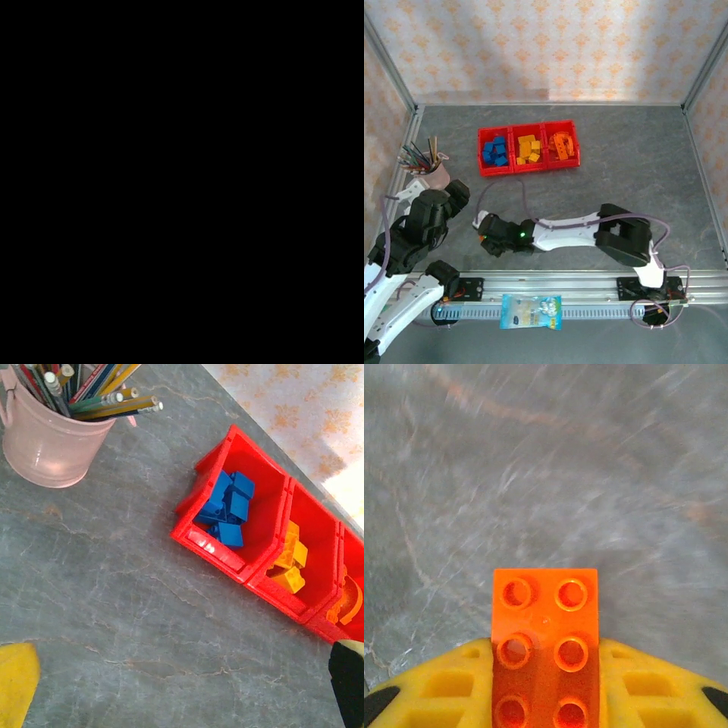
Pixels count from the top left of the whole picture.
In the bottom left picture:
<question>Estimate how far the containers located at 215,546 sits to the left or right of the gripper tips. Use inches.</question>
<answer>Around 1.6in to the right.</answer>
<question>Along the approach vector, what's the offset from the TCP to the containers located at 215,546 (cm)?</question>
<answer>26.5cm more.</answer>
